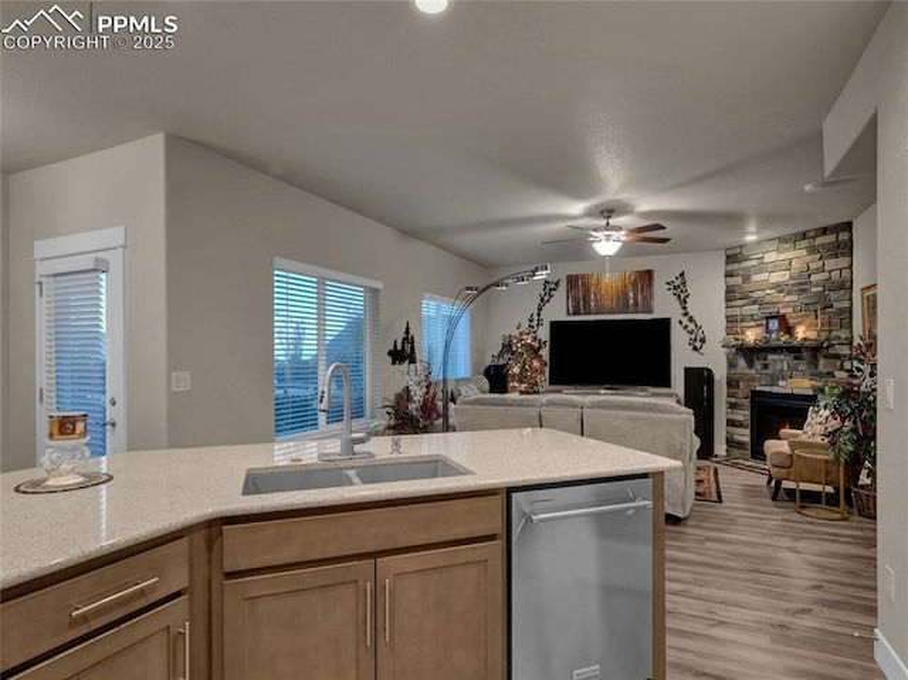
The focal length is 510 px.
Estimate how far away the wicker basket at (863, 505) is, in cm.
406.2
